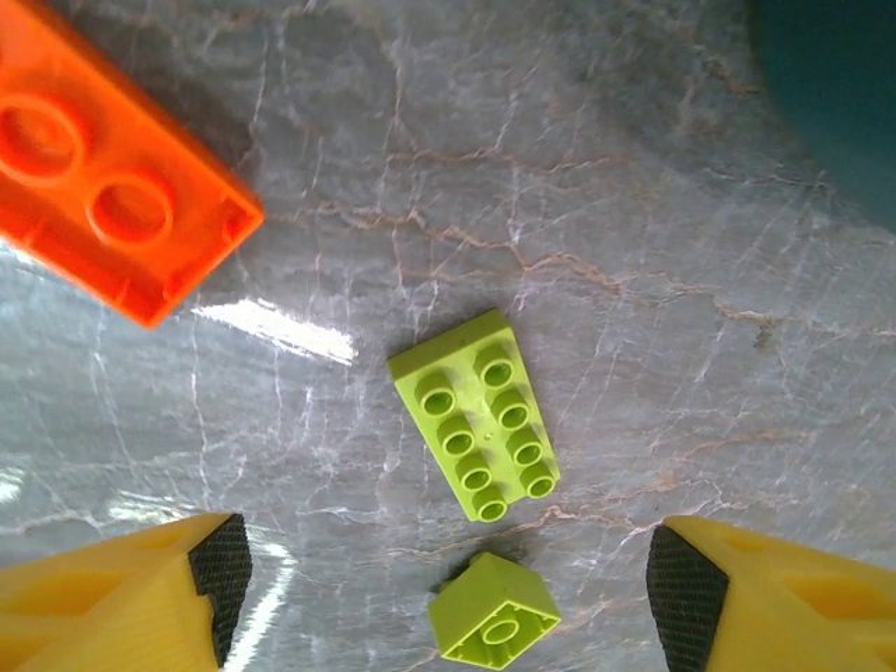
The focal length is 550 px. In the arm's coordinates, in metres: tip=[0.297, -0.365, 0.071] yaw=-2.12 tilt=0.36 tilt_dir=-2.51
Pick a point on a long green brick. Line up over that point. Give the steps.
Long green brick: pixel (473, 415)
Where the gripper would land: (374, 360)
Offset right in the picture ≈ 0.022 m
Offset up in the picture ≈ -0.017 m
Picture right, in the arm's axes = (cos(yaw), sin(yaw)) = (cos(-2.12), sin(-2.12)) = (-0.522, -0.853)
Picture up, in the arm's axes = (-sin(yaw), cos(yaw)) = (0.853, -0.522)
Move = offset right × picture right + offset up × picture up = 0.022 × (-0.522, -0.853) + (-0.017) × (0.853, -0.522) = (-0.026, -0.010) m
New position = tip + move = (0.297, -0.365) + (-0.026, -0.010) = (0.271, -0.375) m
Distance to move = √((-0.026)² + (-0.010)²) = 0.028 m
Lined up before moving (within 0.02 m)? 0.028 ≥ 0.02, so no
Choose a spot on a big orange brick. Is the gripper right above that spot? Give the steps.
Big orange brick: pixel (112, 175)
Where the gripper would land: (374, 360)
Offset right in the picture ≈ -0.041 m
Offset up in the picture ≈ 0.055 m
Picture right, in the arm's axes = (cos(yaw), sin(yaw)) = (cos(-2.12), sin(-2.12)) = (-0.522, -0.853)
Picture up, in the arm's axes = (-sin(yaw), cos(yaw)) = (0.853, -0.522)
Move = offset right × picture right + offset up × picture up = -0.041 × (-0.522, -0.853) + 0.055 × (0.853, -0.522) = (0.068, 0.006) m
New position = tip + move = (0.297, -0.365) + (0.068, 0.006) = (0.365, -0.359) m
Distance to move = √(0.068² + 0.006²) = 0.068 m
Lined up (within 0.02 m)? 0.068 ≥ 0.02, so no
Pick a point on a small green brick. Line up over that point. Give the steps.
Small green brick: pixel (493, 611)
Where the gripper would land: (374, 360)
Offset right in the picture ≈ 0.024 m
Offset up in the picture ≈ -0.089 m
Picture right, in the arm's axes = (cos(yaw), sin(yaw)) = (cos(-2.12), sin(-2.12)) = (-0.522, -0.853)
Picture up, in the arm's axes = (-sin(yaw), cos(yaw)) = (0.853, -0.522)
Move = offset right × picture right + offset up × picture up = 0.024 × (-0.522, -0.853) + (-0.089) × (0.853, -0.522) = (-0.088, 0.026) m
New position = tip + move = (0.297, -0.365) + (-0.088, 0.026) = (0.209, -0.339) m
Distance to move = √((-0.088)² + 0.026²) = 0.092 m
Lined up before moving (within 0.02 m)? 0.092 ≥ 0.02, so no
